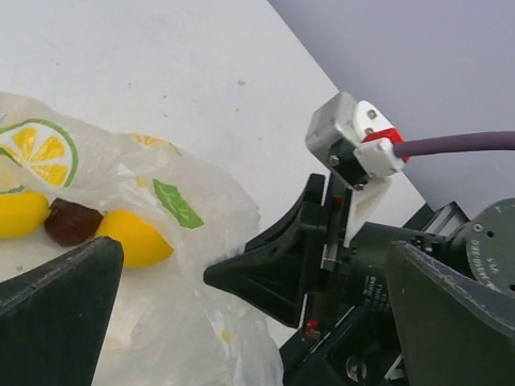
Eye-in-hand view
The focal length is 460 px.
(1) Out of reach or not: with a 20 inches straight-line reach from the fingertips, is the bag located at (188,344) out of reach?
Solution: Nope
(2) Keeping the camera still, which direction would the yellow fruit located at (0,216) have to move to be centred left-to-right in the image? Answer left or right.
Solution: right
(3) which way does the yellow fruit located at (0,216) move in the image to get to the bag located at (188,344), up or down?
Solution: down
(4) Would the fingertips overshoot the yellow fruit located at (0,216) if the gripper advanced 10 inches?
Solution: Yep
